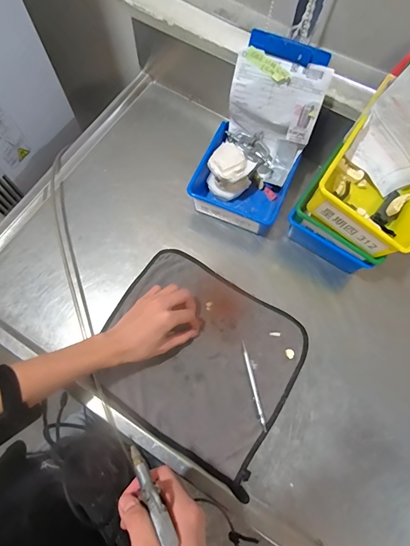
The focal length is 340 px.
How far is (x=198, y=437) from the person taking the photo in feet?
1.618

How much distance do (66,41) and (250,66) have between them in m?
0.580

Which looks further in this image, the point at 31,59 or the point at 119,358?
the point at 31,59

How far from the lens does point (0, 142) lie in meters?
0.654

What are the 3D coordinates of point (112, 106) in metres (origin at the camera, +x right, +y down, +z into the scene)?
(-0.186, -0.335, 0.689)

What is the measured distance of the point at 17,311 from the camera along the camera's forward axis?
0.557 metres

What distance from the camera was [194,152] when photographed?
680mm

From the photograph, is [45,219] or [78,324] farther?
[45,219]

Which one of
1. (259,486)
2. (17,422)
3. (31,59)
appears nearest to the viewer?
(17,422)

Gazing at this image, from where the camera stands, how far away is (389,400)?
0.515m

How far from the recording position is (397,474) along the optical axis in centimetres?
49.0

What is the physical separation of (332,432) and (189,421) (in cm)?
21.6

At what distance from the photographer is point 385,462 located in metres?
0.495

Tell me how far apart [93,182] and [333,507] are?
0.660 meters

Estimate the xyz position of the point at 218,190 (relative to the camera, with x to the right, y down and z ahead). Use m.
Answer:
(0.024, -0.148, 0.610)

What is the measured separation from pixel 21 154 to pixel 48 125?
0.083 metres

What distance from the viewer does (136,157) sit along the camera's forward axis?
661 millimetres

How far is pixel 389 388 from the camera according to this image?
0.530 metres

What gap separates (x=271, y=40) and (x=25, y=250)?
0.519 metres

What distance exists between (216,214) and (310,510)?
47.3 cm

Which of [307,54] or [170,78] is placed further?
[170,78]

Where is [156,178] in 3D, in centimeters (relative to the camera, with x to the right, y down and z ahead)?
(-9.4, -18.1, 65.2)

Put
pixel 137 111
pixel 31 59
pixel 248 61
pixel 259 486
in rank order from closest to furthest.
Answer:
1. pixel 259 486
2. pixel 248 61
3. pixel 31 59
4. pixel 137 111
